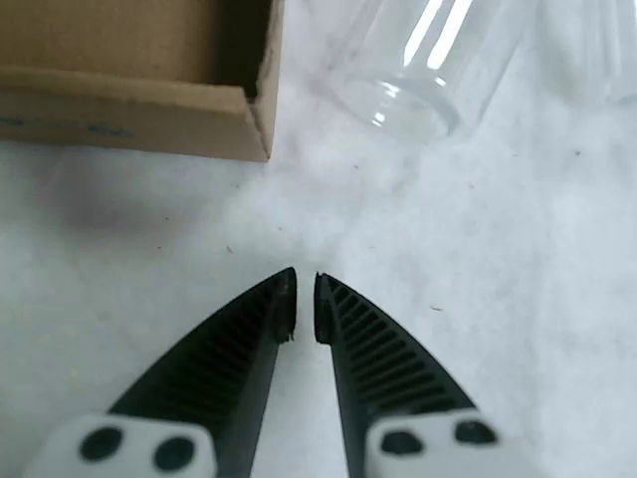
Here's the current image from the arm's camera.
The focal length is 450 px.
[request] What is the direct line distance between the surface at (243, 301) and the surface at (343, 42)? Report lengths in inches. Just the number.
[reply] 3.8
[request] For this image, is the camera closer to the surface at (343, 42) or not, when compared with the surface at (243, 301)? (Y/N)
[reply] N.
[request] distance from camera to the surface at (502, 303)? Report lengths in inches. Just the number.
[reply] 6.0
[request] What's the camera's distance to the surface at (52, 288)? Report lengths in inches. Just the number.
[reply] 6.0
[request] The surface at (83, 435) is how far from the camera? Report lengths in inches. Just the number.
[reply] 2.9
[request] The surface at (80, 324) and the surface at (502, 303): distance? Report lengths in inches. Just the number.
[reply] 5.6
